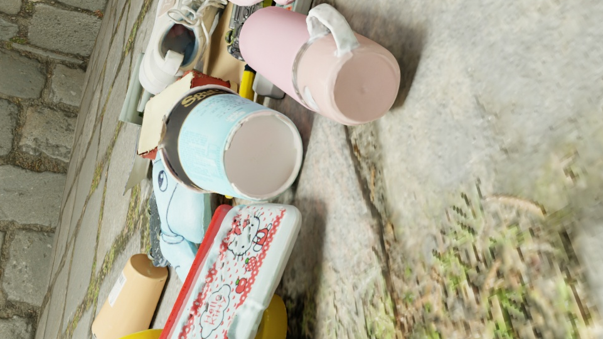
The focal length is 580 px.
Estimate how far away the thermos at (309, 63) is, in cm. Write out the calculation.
Edges: (254, 12), (387, 111)
Physical span across the view ≈ 13.2 cm
Apparent span = √((387 - 254)² + (111 - 12)²) = 166 px
Distance = focal length × physical span / apparent span = 580 × 13.2 / 166 = 46.1 cm
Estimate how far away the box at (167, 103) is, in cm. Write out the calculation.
Edges: (137, 154), (227, 81)
Physical span across the view ≈ 14.7 cm
Apparent span = √((227 - 137)² + (154 - 81)²) = 116 px
Distance = focal length × physical span / apparent span = 580 × 14.7 / 116 = 73.5 cm
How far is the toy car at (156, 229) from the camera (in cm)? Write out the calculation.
Edges: (150, 193), (166, 267)
Physical span across the view ≈ 10.6 cm
Apparent span = √((166 - 150)² + (267 - 193)²) = 76 px
Distance = focal length × physical span / apparent span = 580 × 10.6 / 76 = 80.9 cm
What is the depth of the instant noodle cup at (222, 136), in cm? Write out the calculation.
Edges: (159, 147), (302, 147)
Physical span across the view ≈ 13.2 cm
Apparent span = 302 - 159 = 143 px
Distance = focal length × physical span / apparent span = 580 × 13.2 / 143 = 53.5 cm
